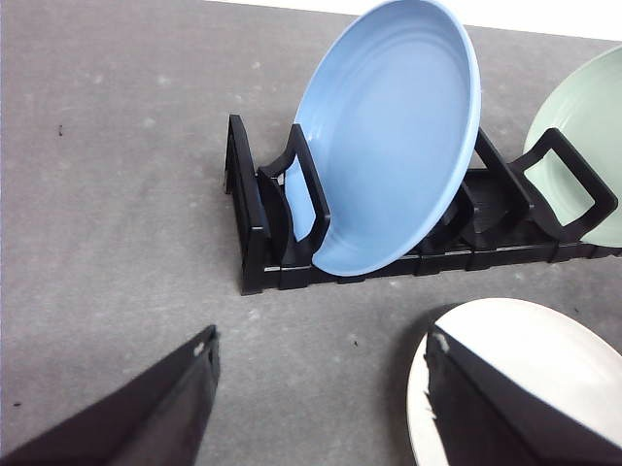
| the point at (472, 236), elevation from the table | 3 cm. |
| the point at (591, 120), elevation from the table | 9 cm. |
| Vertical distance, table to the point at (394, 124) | 11 cm. |
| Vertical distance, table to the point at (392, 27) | 16 cm. |
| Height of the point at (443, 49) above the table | 17 cm. |
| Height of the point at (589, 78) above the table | 11 cm. |
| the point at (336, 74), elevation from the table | 10 cm. |
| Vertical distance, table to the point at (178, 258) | 0 cm. |
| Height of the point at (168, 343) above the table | 0 cm. |
